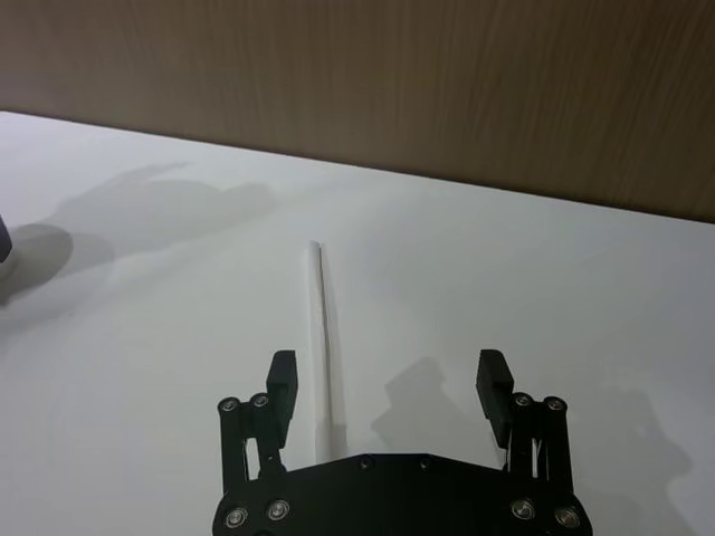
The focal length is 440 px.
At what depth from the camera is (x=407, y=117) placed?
0.36 meters

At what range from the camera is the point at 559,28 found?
0.28 meters

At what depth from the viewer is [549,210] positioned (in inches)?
13.55

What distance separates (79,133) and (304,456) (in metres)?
0.44

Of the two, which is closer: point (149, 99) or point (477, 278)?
point (477, 278)

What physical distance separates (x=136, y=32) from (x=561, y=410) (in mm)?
442

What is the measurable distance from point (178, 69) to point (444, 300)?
1.055 ft

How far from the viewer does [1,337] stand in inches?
9.88

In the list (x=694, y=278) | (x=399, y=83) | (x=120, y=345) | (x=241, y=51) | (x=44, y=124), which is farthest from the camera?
(x=44, y=124)

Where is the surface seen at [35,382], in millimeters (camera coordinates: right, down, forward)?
(-171, 61, 229)

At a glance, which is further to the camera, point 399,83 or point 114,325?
point 399,83

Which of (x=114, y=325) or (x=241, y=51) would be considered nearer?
(x=114, y=325)

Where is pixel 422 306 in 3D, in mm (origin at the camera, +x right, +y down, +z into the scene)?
(39, 24, 273)

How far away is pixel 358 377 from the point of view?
235 mm

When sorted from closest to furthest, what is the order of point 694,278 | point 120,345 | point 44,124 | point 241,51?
point 120,345
point 694,278
point 241,51
point 44,124

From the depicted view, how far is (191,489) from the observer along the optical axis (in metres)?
0.19

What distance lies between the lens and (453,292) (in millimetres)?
282

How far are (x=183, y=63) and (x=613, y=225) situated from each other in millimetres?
388

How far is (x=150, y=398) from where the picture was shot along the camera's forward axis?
224mm

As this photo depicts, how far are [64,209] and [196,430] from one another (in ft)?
0.81

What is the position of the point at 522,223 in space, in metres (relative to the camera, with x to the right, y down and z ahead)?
(0.124, -0.034, 0.333)

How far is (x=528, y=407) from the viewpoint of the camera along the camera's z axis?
5.73 inches

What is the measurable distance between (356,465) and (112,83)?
465 mm
